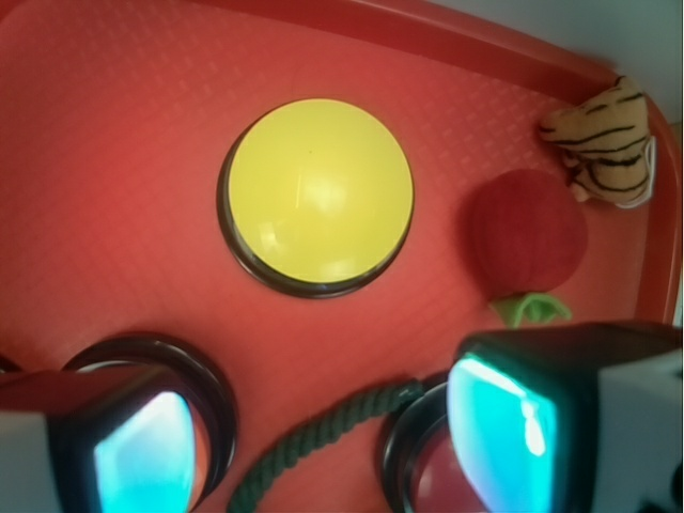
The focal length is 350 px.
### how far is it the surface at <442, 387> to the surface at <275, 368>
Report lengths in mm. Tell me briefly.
Estimated: 80 millimeters.

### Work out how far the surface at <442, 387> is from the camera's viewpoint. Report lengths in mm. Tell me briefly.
Depth: 164 millimeters.

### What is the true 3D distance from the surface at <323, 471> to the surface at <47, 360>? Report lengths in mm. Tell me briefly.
Roughly 143 millimeters in a straight line.

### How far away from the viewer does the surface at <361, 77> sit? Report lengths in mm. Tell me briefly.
Maybe 170 millimeters.

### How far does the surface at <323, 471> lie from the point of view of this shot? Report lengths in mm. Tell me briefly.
Approximately 171 millimeters.

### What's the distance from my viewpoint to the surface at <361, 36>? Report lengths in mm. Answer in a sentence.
That's 169 millimeters.

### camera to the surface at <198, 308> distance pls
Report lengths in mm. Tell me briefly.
162 millimeters or so.

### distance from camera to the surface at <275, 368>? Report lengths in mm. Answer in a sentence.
Its depth is about 167 millimeters.

